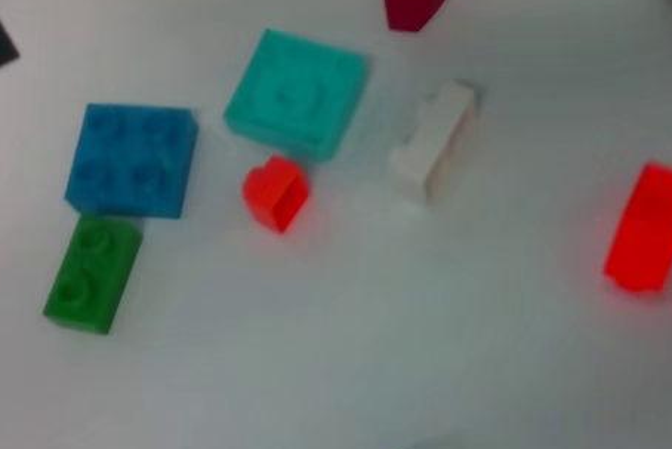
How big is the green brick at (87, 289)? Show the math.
True size ≈ 3.3 cm
Edges: (73, 328), (113, 221)
Size in the image = √((113 − 73)² + (328 − 221)²) = 114 px
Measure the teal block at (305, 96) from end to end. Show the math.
True size ≈ 3.3 cm
Edges: (244, 73), (351, 114)
Size in the image = √((351 − 244)² + (114 − 73)²) = 115 px
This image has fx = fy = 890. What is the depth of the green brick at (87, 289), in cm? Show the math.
Depth = focal length × true size / size in the image = 890 × 3.3 / 114 = 25.8 cm
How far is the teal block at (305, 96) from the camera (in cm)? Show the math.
Depth = focal length × true size / size in the image = 890 × 3.3 / 115 = 25.5 cm
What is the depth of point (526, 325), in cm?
24.4
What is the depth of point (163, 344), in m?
0.251
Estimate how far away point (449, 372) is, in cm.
24.1
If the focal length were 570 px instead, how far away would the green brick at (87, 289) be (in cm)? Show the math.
Depth = focal length × true size / size in the image = 570 × 3.3 / 114 = 16.5 cm
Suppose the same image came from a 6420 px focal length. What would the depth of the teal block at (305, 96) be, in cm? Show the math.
Depth = focal length × true size / size in the image = 6420 × 3.3 / 115 = 184.2 cm
